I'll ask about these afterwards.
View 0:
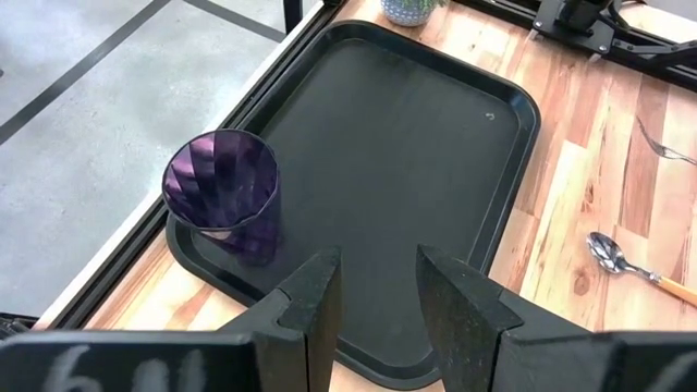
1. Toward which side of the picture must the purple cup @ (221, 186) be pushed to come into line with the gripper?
right
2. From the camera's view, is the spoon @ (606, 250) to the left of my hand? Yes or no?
no
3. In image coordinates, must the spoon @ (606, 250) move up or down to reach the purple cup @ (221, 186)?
up
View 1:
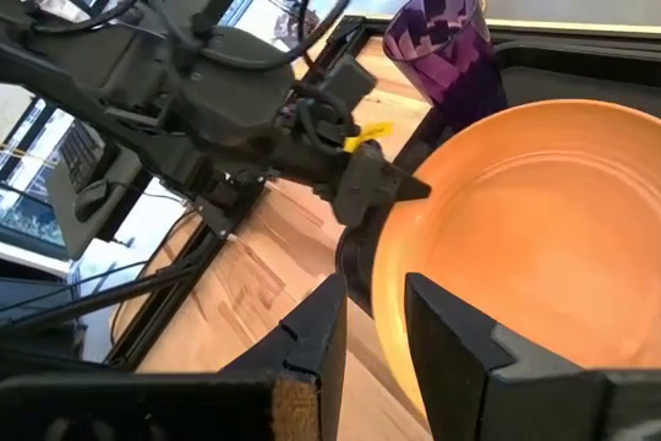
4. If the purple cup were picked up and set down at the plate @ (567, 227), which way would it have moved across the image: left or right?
right
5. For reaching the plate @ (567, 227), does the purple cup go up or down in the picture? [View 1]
down
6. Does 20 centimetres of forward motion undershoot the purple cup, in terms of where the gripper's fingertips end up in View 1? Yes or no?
yes
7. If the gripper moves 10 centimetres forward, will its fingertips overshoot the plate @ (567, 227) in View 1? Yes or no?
no
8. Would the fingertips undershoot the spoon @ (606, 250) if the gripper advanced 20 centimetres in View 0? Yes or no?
yes
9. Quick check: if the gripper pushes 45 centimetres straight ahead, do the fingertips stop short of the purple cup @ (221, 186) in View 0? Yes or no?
no
